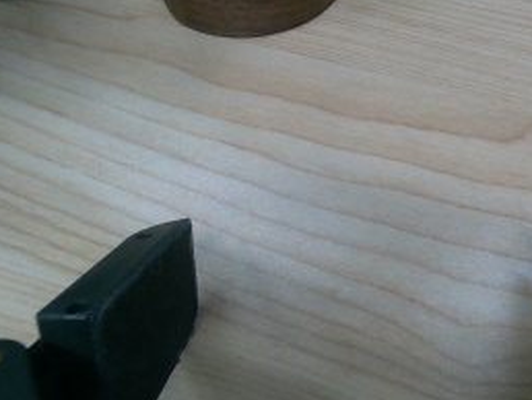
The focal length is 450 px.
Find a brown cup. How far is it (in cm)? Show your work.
Position in the image: (227, 7)
Endpoints: (170, 8), (324, 8)
Span in pixels = 324 - 170 = 154 px
Real span ≈ 4.9 cm
Depth = focal length × real span / span in pixels = 450 × 4.9 / 154 = 14.3 cm
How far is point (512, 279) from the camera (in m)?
0.105
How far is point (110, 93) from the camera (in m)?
0.132
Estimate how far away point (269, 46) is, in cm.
14.1
